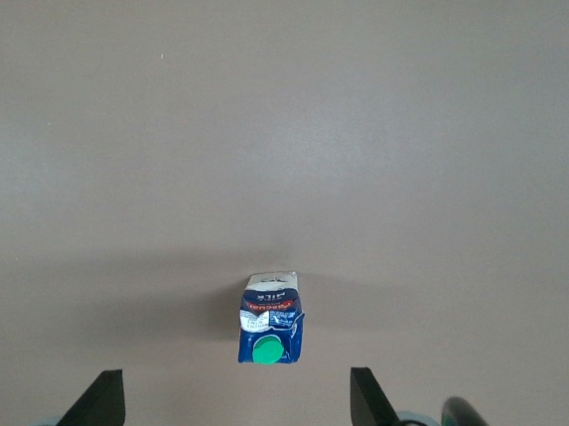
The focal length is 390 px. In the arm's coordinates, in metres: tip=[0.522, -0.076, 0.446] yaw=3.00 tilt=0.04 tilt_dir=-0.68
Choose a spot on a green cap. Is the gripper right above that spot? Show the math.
Green cap: at (267, 348)
Spot straight below the gripper: (262, 245)
Gap right in the picture ≈ 0.009 m
Gap up in the picture ≈ -0.088 m
Picture right, in the arm's axes = (cos(yaw), sin(yaw)) = (cos(3.00), sin(3.00)) = (-0.990, 0.141)
Picture up, in the arm's axes = (-sin(yaw), cos(yaw)) = (-0.141, -0.990)
Move = gap right × picture right + gap up × picture up = 0.009 × (-0.990, 0.141) + (-0.088) × (-0.141, -0.990) = (0.003, 0.088) m
Goal = tip + move = (0.522, -0.076) + (0.003, 0.088) = (0.525, 0.012) m
Length of the move = √(0.003² + 0.088²) = 0.088 m
Lined up (within 0.02 m)? 0.088 ≥ 0.02, so no
